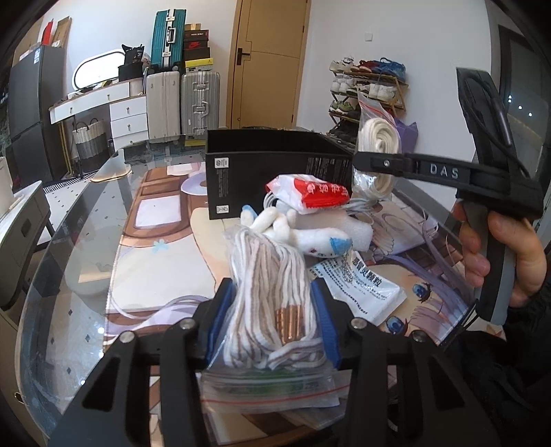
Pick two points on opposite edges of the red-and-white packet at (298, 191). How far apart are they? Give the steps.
Physical size ~ 6.7 cm
Edges: (269, 181), (340, 206)
Apparent size = sqrt((340 - 269)**2 + (206 - 181)**2) = 75 px
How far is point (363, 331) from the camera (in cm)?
6.9
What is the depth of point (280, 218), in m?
0.153
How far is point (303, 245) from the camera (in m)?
0.148
